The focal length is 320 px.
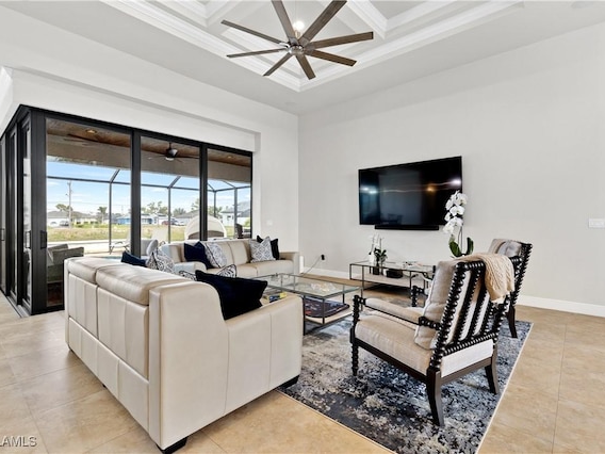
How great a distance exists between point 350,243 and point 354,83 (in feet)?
9.41

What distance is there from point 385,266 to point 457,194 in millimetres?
1489

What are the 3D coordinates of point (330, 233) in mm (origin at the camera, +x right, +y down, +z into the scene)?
(582, 142, 6600)

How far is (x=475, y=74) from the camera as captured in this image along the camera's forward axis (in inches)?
185

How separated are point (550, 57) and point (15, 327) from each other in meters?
7.14

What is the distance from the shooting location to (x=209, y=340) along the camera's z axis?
1662mm

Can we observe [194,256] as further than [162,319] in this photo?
Yes

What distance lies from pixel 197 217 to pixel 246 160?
1.65m

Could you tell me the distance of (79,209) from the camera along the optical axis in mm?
4546

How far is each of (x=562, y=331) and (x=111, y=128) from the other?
6211mm

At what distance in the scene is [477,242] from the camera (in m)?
4.70

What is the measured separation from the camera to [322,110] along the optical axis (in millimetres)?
6729

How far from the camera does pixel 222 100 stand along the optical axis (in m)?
5.78

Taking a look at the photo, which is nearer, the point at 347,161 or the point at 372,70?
the point at 372,70

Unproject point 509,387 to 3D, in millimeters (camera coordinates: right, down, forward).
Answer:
(1459, 1128, 2257)

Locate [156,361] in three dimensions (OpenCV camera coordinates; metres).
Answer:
(-0.69, 0.63, 1.51)

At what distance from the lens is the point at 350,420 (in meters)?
1.88

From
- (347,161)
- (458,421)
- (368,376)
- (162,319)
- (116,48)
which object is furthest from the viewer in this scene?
(347,161)

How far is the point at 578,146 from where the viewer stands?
13.0ft

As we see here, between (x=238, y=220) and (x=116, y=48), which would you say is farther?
(x=238, y=220)

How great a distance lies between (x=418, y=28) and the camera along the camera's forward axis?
13.7 feet

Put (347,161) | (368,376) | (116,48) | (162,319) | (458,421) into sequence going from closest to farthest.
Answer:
(162,319), (458,421), (368,376), (116,48), (347,161)

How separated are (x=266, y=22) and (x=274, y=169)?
2.93 metres
